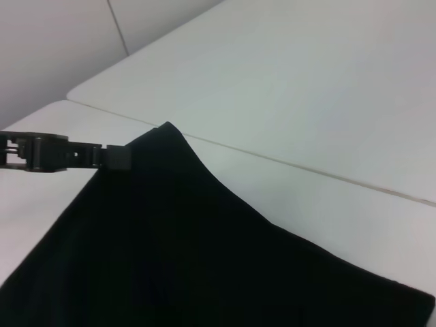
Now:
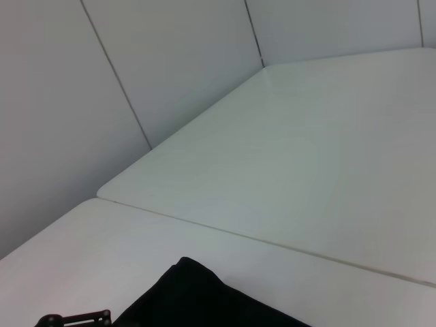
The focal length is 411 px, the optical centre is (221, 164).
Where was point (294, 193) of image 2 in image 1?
[285, 107]
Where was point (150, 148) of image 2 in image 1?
[127, 54]
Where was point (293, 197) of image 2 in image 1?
[283, 111]
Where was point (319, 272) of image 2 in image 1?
[307, 185]
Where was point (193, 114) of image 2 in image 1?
[178, 23]
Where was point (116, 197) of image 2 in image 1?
[89, 101]
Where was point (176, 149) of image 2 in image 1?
[158, 57]
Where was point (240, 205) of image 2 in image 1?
[225, 116]
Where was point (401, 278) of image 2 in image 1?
[395, 195]
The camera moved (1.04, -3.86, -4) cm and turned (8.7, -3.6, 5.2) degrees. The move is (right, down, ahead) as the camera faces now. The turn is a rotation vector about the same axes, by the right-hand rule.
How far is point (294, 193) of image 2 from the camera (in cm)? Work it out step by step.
Match in image 1: (285, 107)
Lens distortion: small
Without the rotation = (285, 107) rotated by (-8.7, 3.6, -5.2) degrees = (308, 163)
Parallax in y = 163 - 193 = -30 px
Pixels from centre = 163 - 164 = -1 px
Depth = (focal length * move down - pixels from centre * move ahead) / parallax = (411 * (-3.86) - (-1) * (-4)) / (-30) = (-1586.46 - 4) / (-30) = -1590.46 / (-30) = 53.0 cm
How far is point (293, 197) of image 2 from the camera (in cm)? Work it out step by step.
Match in image 1: (283, 111)
Lens distortion: small
Without the rotation = (283, 111) rotated by (-8.7, 3.6, -5.2) degrees = (307, 167)
Parallax in y = 167 - 197 = -30 px
Pixels from centre = 167 - 164 = 3 px
Depth = (focal length * move down - pixels from centre * move ahead) / parallax = (411 * (-3.86) - 3 * (-4)) / (-30) = (-1586.46 - (-12)) / (-30) = -1574.46 / (-30) = 52.5 cm
